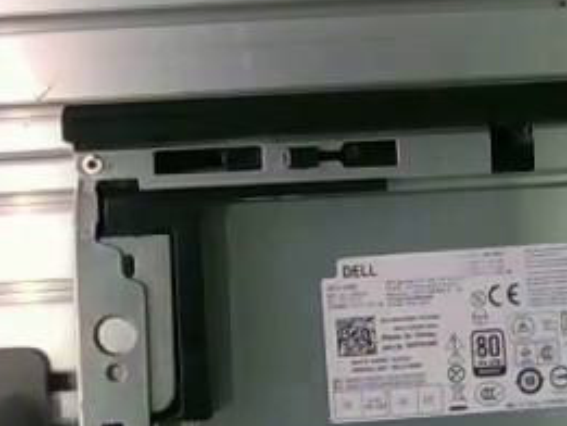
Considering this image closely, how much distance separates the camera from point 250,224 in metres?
0.222

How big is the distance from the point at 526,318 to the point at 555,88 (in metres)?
0.059

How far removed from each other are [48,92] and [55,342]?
11.0 cm

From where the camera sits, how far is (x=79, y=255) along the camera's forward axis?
8.23 inches

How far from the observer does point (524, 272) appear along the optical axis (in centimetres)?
22.0

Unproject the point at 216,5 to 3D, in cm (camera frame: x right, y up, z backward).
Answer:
(-3.0, 9.2, -38.6)

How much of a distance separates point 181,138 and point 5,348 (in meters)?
0.205

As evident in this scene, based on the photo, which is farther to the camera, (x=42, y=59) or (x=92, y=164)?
(x=42, y=59)

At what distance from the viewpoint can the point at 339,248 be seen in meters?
0.221

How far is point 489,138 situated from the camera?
0.696ft

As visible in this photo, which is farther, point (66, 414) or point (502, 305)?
point (66, 414)

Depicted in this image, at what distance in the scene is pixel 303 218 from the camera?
22.2 cm

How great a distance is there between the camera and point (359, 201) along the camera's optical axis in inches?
8.71

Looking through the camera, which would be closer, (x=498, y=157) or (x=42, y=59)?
(x=498, y=157)

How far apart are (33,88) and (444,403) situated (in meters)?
0.249

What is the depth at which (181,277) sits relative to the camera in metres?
0.211

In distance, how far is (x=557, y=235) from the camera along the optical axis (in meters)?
0.220

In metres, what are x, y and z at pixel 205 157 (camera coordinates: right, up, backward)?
(-0.019, 0.014, -0.214)

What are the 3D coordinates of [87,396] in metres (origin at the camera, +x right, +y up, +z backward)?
(-0.047, -0.044, -0.207)

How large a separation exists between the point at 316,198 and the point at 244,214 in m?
0.019

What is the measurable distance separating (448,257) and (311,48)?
186 millimetres
